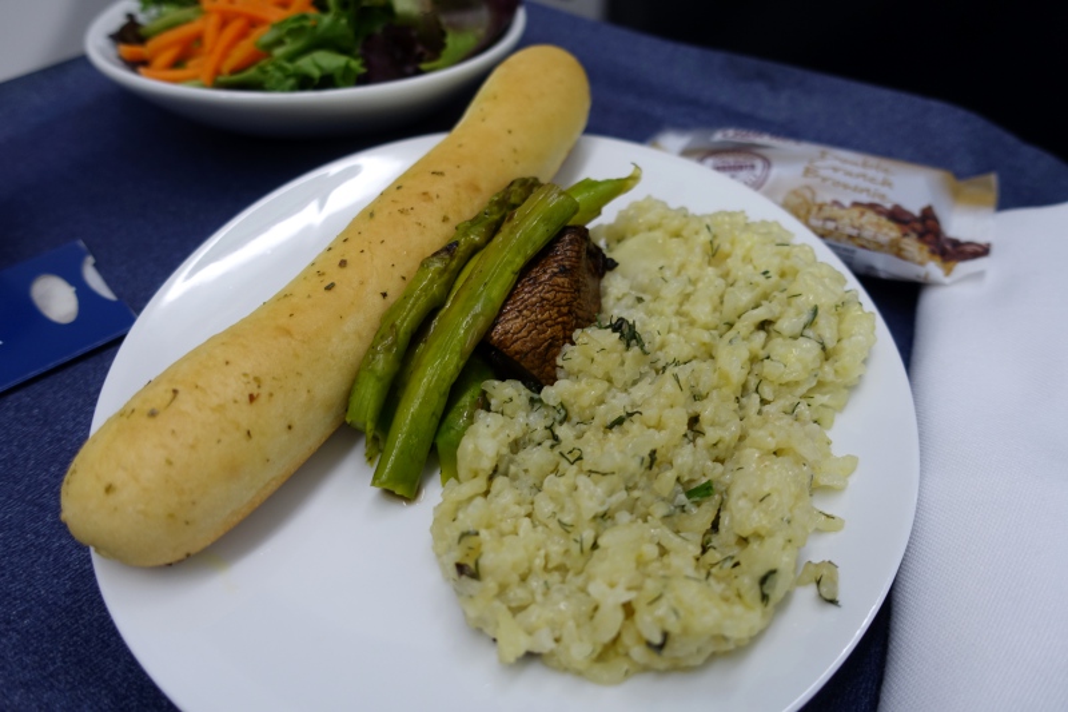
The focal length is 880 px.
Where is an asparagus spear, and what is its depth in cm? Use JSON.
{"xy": [465, 334], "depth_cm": 22.1}
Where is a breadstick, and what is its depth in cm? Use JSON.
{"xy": [305, 338], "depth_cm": 21.3}
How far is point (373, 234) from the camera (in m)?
0.23
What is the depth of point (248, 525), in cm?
20.5
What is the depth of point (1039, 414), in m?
0.23
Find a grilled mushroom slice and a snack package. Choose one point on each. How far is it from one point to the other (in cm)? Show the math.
Grilled mushroom slice: at (548, 307), depth ≈ 22.6 cm
Snack package: at (860, 201), depth ≈ 28.8 cm
Difference in the image plane ≈ 11.0 cm
Depth difference = 28.8 - 22.6 = 6.2 cm
Total distance = √(difference in the image plane² + depth difference²) = √(11.0² + 6.2²) = 12.6 cm
